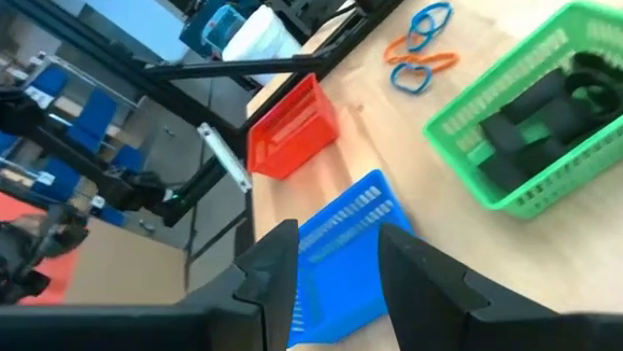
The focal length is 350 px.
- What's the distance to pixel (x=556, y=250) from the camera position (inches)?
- 9.8 in.
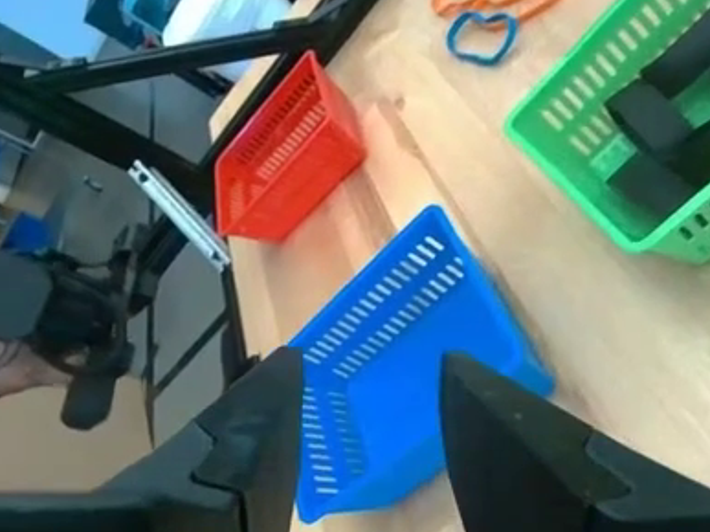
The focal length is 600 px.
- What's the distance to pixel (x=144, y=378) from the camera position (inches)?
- 104.6 in.
